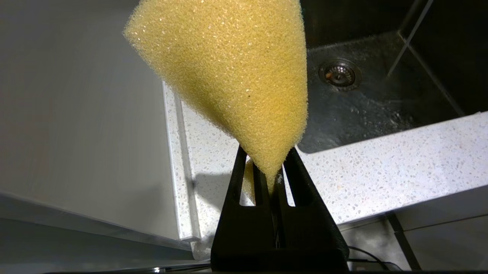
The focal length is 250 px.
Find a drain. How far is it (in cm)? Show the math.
Position in the image: (339, 73)
Edge pixels: (324, 63), (358, 85)
Size in pixels = √((358 - 324)² + (85 - 63)²) = 40 px
Real size ≈ 11.3 cm
Distance = focal length × real size / size in pixels = 250 × 11.3 / 40 = 70.6 cm
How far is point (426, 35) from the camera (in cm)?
65.9
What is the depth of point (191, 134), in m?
0.367
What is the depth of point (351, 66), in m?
0.703
